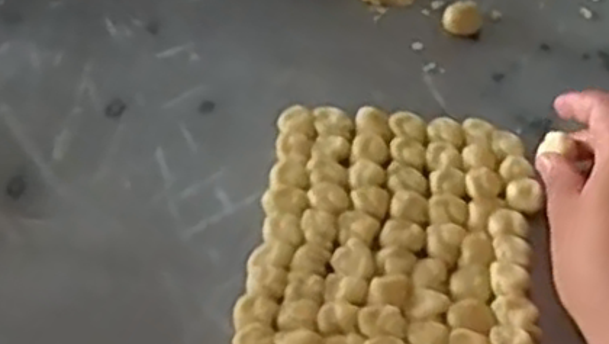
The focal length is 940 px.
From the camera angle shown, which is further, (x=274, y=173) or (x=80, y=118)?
(x=80, y=118)

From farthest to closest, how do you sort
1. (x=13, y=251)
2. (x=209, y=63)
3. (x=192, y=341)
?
(x=209, y=63)
(x=13, y=251)
(x=192, y=341)

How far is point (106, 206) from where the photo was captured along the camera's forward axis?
53.8 cm

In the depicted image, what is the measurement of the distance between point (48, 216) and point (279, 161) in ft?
0.433

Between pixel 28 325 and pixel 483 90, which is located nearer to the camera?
pixel 28 325

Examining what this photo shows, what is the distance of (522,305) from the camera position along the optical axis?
46.7 cm

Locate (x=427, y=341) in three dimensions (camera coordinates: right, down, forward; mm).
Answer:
(60, 83, 460)

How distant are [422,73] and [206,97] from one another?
0.133 metres

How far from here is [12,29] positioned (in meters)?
0.618

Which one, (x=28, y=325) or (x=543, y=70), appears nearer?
(x=28, y=325)

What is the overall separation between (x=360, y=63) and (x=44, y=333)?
23.7 cm

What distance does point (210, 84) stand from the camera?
57.9cm

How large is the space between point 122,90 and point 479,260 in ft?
0.807

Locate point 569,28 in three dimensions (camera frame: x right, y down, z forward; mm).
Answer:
(167, -91, 577)

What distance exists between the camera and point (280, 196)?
0.515m

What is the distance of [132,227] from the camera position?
52.7cm

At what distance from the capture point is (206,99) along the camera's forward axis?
1.881 feet

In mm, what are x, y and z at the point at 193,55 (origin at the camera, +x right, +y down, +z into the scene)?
(-69, -73, 594)

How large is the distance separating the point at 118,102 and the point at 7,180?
0.078 metres

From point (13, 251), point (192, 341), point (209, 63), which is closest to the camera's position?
point (192, 341)

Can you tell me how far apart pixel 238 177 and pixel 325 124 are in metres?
0.058

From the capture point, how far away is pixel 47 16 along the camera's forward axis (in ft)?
2.054

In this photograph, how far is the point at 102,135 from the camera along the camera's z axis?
569 millimetres
